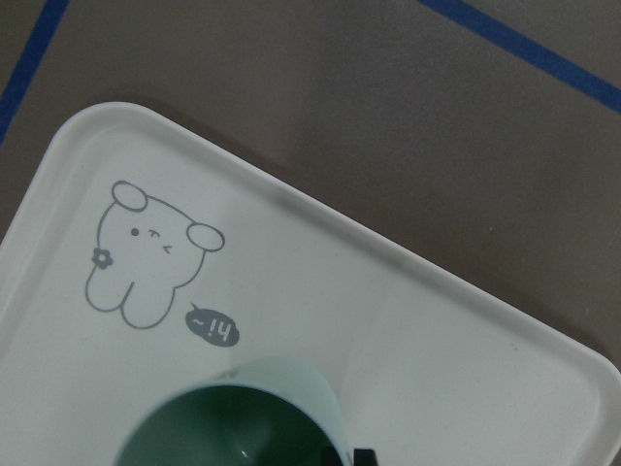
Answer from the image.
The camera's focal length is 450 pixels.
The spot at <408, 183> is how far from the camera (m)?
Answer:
0.222 m
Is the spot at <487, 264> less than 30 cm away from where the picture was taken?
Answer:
yes
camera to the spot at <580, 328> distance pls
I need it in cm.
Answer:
23.0 cm
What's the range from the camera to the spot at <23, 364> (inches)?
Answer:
8.7 in
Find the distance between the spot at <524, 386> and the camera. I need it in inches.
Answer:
9.0 in
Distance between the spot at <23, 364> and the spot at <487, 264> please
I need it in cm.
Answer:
23.7 cm
